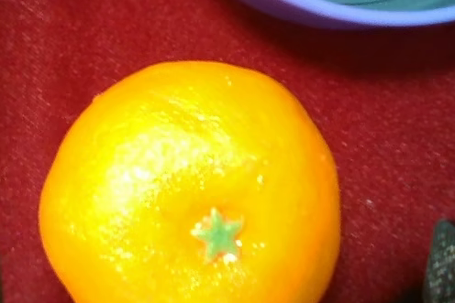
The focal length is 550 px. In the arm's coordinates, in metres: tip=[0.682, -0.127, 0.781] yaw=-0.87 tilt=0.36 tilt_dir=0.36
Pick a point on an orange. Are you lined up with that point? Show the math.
Orange: at (191, 218)
Spot straight below the gripper: (218, 267)
Error right in the image ≈ -0.005 m
Error up in the image ≈ 0.011 m
Image right, in the arm's axes = (cos(yaw), sin(yaw)) = (cos(-0.87), sin(-0.87)) = (0.645, -0.764)
Image up, in the arm's axes = (-sin(yaw), cos(yaw)) = (0.764, 0.645)
Move = error right * image right + error up * image up = -0.005 * (0.645, -0.764) + 0.011 * (0.764, 0.645) = (0.005, 0.011) m
Goal = tip + move = (0.682, -0.127) + (0.005, 0.011) = (0.687, -0.116) m
Length of the move = sqrt(0.005^2 + 0.011^2) = 0.012 m
Lined up (within 0.02 m)? 0.012 < 0.02, so yes
